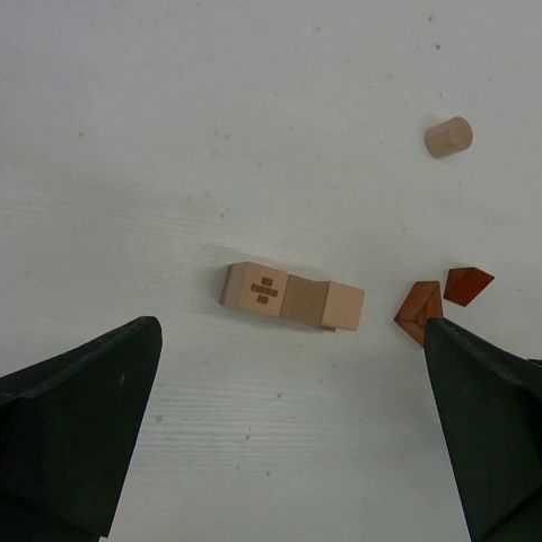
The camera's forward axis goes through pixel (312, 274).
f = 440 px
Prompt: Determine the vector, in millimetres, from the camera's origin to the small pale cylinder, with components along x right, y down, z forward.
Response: (120, -120, 384)

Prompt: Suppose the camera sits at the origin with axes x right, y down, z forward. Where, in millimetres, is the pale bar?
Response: (-15, 14, 289)

